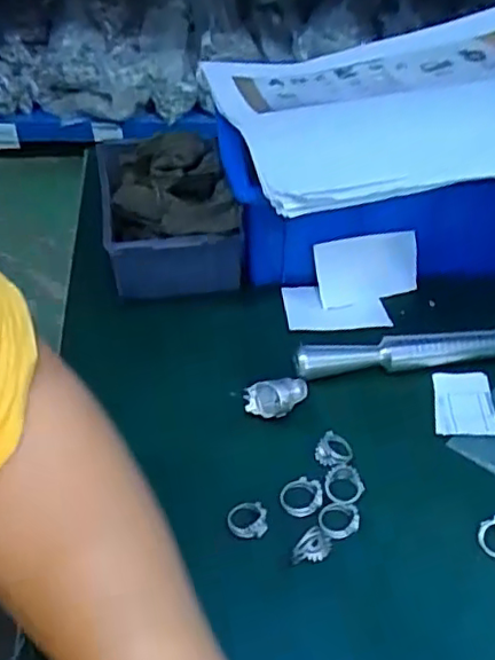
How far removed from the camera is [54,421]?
0.262 m

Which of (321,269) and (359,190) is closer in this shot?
(359,190)

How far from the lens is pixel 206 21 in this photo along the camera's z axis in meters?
1.848

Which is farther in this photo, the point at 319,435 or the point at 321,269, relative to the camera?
the point at 321,269

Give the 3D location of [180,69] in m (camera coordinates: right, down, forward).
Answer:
(-0.185, -0.723, 1.998)

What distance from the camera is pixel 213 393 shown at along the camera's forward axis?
436mm

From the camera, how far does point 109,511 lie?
251 millimetres

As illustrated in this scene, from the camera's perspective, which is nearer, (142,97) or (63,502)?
(63,502)

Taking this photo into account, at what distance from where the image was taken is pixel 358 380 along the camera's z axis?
44.3cm

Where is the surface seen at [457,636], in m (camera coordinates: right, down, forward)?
(0.104, 0.151, 0.319)

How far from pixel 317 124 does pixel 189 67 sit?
1600 mm

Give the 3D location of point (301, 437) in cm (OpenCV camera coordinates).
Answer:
(3.3, 6.4, 40.1)

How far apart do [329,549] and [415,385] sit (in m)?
0.137

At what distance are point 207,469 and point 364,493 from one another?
9.1 cm

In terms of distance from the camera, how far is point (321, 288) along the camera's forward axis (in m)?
0.492

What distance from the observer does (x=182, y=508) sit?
0.371 metres

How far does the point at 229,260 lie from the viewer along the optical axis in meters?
0.487

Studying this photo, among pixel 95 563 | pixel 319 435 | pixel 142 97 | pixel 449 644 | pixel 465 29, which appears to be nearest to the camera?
pixel 95 563

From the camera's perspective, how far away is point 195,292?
50.9 cm

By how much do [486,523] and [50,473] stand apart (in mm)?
234

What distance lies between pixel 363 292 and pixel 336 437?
0.133 m

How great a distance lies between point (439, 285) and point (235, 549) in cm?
26.1

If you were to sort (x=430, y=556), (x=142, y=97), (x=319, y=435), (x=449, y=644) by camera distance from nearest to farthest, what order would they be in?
(x=449, y=644) < (x=430, y=556) < (x=319, y=435) < (x=142, y=97)
